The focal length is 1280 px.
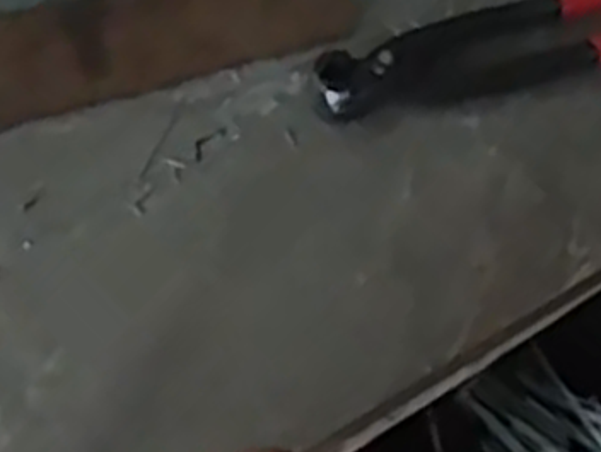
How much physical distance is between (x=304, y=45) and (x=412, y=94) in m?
0.05

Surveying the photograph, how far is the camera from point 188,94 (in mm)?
445

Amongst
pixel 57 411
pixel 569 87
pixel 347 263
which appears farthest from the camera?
pixel 569 87

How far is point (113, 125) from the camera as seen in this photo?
43.6 centimetres

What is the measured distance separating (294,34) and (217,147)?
2.23 inches

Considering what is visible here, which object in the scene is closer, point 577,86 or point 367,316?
point 367,316

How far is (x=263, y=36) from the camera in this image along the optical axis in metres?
0.45

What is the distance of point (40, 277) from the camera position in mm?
398

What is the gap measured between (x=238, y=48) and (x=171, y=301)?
10.5 centimetres

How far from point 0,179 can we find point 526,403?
0.86m

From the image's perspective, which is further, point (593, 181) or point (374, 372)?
point (593, 181)

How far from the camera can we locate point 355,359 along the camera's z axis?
382 mm

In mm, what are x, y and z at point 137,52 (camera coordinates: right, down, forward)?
(-56, -60, 442)

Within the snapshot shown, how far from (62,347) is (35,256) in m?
0.04

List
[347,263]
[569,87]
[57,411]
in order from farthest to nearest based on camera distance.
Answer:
[569,87] → [347,263] → [57,411]

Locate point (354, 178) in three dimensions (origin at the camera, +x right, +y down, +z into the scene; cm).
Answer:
(1.8, -1.6, 42.6)

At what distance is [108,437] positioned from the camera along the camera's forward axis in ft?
1.19

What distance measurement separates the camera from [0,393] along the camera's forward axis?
0.37 meters

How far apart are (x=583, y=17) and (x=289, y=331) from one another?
0.17 metres

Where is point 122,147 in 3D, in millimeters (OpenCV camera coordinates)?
(-59, -26, 429)

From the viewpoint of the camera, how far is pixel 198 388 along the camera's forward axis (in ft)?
1.23

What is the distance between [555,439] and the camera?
3.891 ft
